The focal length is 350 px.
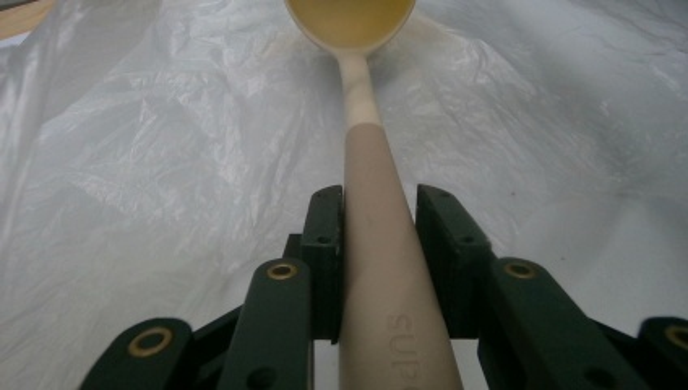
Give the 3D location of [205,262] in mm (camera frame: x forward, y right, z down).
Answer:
(163, -65, 31)

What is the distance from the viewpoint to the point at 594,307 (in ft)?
0.513

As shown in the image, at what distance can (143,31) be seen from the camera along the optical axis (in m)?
0.263

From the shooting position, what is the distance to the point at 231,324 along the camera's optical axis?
0.068 metres

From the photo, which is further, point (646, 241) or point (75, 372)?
point (646, 241)

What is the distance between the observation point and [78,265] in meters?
0.160

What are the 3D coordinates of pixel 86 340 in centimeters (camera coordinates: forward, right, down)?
(14.2, -10.5, 5.9)

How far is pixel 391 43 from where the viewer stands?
25.7 cm

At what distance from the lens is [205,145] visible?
20.2 centimetres

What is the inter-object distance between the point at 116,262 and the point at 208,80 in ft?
0.424

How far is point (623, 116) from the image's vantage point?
0.227 m

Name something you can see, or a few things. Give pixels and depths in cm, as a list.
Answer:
- spoon (382, 236): 8.1 cm

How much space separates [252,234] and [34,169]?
0.420ft

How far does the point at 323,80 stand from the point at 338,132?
0.047 m

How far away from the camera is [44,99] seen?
0.219 m

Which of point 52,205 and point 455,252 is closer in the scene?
point 455,252

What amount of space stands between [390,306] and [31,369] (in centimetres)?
15.4
